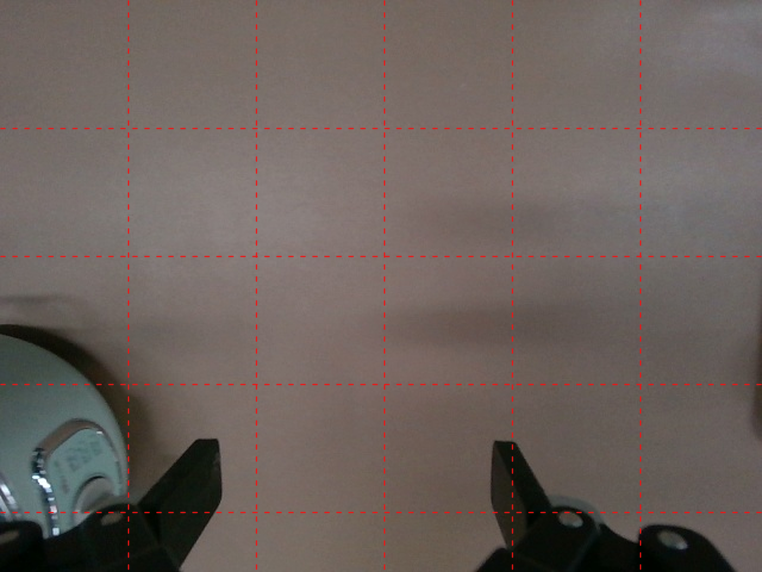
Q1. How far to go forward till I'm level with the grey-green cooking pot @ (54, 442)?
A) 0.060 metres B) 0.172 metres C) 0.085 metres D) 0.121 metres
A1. B

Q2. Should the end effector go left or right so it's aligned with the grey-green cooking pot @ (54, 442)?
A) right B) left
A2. B

